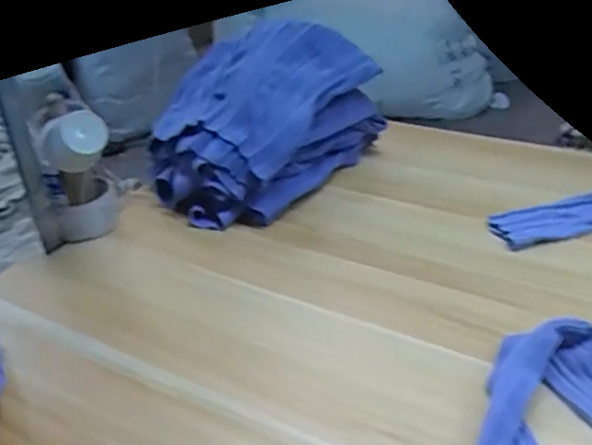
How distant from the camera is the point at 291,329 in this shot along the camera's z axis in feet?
1.639

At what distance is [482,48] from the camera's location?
99.67 inches

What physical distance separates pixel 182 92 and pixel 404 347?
0.482 meters

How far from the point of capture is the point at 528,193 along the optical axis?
75.7 centimetres

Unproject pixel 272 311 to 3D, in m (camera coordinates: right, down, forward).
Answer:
(-0.020, 0.076, 0.516)

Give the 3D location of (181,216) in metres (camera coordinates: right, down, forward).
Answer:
(-0.139, -0.007, 0.733)

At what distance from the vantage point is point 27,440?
46.4 cm

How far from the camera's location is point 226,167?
0.704 m

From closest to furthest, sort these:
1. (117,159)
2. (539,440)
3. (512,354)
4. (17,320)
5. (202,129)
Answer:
(539,440) → (512,354) → (17,320) → (202,129) → (117,159)

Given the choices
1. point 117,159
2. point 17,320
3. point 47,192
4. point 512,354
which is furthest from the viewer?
point 117,159

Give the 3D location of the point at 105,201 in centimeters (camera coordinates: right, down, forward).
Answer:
(-22.7, -2.5, 71.7)

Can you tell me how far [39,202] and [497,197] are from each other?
1.790ft

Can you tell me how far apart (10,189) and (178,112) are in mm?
1167

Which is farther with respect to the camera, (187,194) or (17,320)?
(187,194)

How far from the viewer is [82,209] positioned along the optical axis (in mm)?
689

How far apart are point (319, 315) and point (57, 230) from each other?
0.368 metres

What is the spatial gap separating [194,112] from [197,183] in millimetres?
107

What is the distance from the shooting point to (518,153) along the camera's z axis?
76.2 centimetres

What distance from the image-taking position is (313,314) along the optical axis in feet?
1.621

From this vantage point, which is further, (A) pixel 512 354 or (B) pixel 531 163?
(B) pixel 531 163

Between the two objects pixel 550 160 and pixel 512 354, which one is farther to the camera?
pixel 550 160

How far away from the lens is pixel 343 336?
484mm
